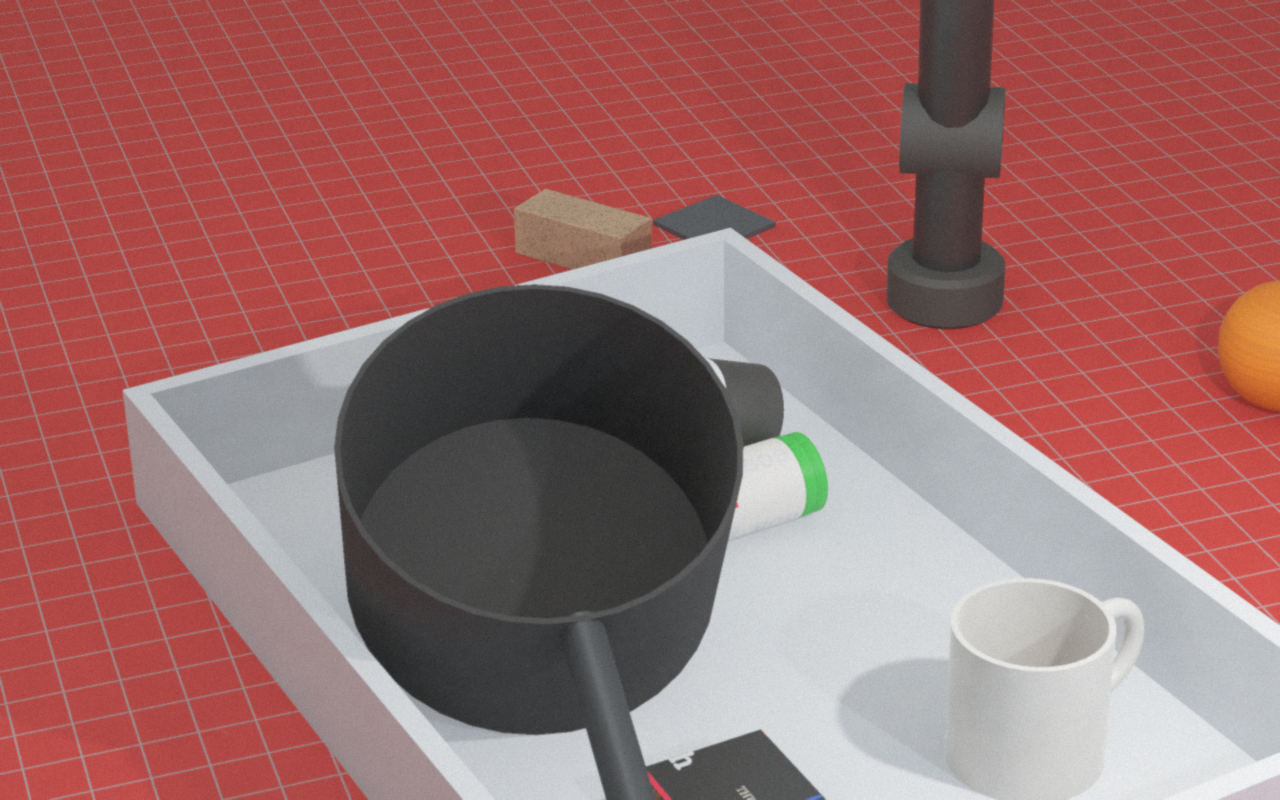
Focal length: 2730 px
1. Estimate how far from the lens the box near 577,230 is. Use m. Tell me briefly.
Relative to the camera, the box near 577,230 sits at a depth of 1.81 m.
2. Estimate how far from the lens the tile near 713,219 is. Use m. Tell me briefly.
Relative to the camera, the tile near 713,219 sits at a depth of 1.88 m.
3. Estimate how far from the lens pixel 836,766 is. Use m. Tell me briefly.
Relative to the camera, pixel 836,766 sits at a depth of 1.35 m.
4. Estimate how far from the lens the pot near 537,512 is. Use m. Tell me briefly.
Relative to the camera, the pot near 537,512 sits at a depth of 1.44 m.
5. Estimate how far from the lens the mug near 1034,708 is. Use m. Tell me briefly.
Relative to the camera, the mug near 1034,708 sits at a depth of 1.29 m.
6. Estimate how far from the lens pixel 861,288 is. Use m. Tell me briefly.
Relative to the camera, pixel 861,288 sits at a depth of 1.80 m.
